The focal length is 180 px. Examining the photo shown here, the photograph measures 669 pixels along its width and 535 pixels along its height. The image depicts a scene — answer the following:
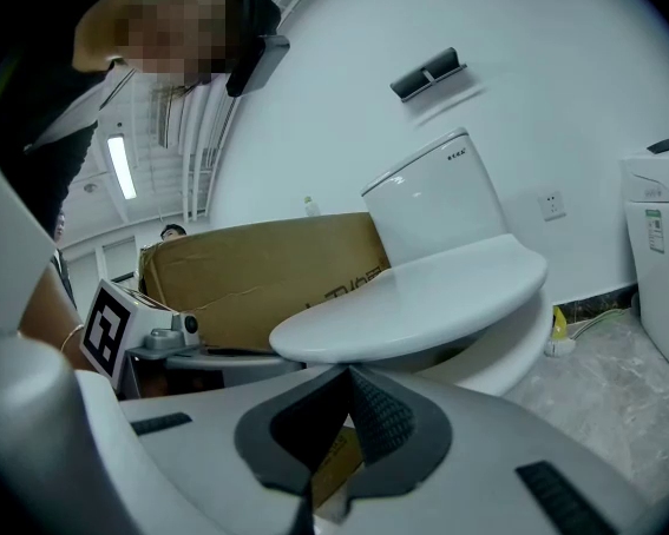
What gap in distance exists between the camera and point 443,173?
36.8 centimetres

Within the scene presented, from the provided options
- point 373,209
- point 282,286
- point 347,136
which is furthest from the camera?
point 347,136

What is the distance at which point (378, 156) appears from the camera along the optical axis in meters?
0.711

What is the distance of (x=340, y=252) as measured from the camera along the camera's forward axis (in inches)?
18.77

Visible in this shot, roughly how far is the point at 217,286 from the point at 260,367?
0.216 m

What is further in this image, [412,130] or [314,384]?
[412,130]

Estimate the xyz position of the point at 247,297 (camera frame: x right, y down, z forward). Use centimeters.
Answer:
(-15.6, 5.3, 30.1)

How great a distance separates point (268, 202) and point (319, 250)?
1.277 meters

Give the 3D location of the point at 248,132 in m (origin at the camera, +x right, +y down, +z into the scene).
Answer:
(-0.865, -1.327, 1.443)

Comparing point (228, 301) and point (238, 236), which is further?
point (238, 236)

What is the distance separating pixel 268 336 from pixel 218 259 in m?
0.161

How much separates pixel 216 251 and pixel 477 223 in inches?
21.70

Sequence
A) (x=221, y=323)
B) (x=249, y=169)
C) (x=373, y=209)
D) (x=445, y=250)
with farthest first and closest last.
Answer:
1. (x=249, y=169)
2. (x=373, y=209)
3. (x=445, y=250)
4. (x=221, y=323)

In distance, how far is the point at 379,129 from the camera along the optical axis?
2.179 feet

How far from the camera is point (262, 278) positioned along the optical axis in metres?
0.327

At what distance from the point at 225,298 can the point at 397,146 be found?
802mm

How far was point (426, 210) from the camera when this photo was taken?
0.425m

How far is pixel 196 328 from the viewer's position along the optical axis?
0.151 metres

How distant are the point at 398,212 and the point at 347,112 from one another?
68.6cm

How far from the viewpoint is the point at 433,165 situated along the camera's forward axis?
1.240ft

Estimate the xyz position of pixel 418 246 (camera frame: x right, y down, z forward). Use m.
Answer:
(0.236, -0.060, 0.469)

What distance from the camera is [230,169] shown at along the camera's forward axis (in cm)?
191.2

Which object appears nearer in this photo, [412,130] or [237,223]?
[412,130]
